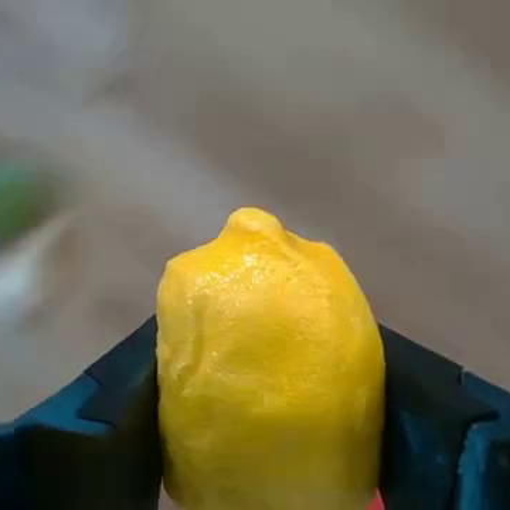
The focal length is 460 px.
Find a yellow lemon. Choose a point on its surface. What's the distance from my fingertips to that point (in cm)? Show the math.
Where the fingertips would meet: pixel (271, 333), depth ≈ 10.9 cm
Yellow lemon: pixel (272, 360), depth ≈ 7.3 cm
Forward = object depth − fingertip depth = 7.3 − 10.9 = -3.6 cm
Right of the fingertips ≈ -0.3 cm
Down from the fingertips ≈ -0.2 cm
Distance = √(forward² + right² + down²) = √((-3.6)² + (-0.3)² + (-0.2)²) = 3.6 cm
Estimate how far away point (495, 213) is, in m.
0.207
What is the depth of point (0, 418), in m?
0.409
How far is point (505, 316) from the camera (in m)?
0.225
